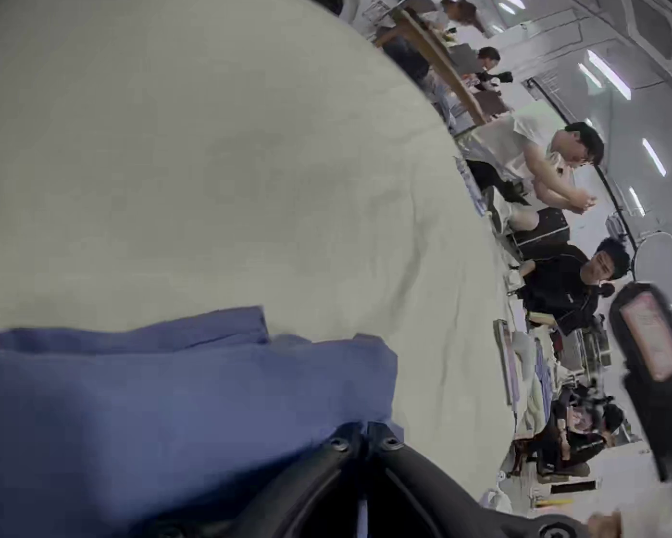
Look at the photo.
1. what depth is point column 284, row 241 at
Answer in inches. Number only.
6.3
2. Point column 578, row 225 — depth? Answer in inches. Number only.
180.3
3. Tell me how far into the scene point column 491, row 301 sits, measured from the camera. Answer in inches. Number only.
17.9
